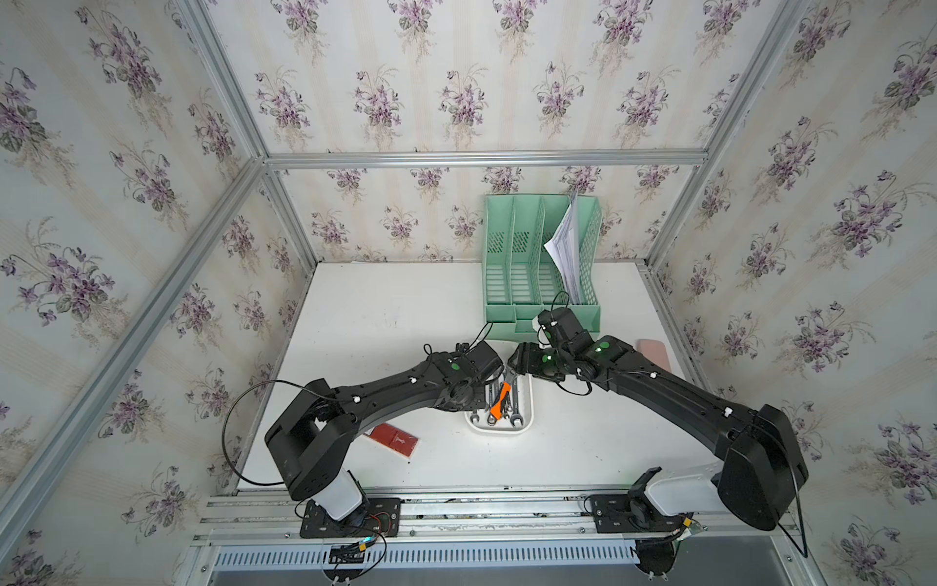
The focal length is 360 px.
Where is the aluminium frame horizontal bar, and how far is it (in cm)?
(330, 156), 97.4 cm
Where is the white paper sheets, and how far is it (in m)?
(562, 243), 0.909 m
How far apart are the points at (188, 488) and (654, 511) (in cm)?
90.6
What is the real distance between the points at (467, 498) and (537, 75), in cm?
98.3
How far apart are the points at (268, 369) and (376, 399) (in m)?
0.68
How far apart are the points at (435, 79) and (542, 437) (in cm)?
89.5
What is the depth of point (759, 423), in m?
0.46
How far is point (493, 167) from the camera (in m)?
1.03
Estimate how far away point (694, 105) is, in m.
0.89
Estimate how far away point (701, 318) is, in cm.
105.0
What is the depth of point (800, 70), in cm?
73.5
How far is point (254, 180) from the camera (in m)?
0.89
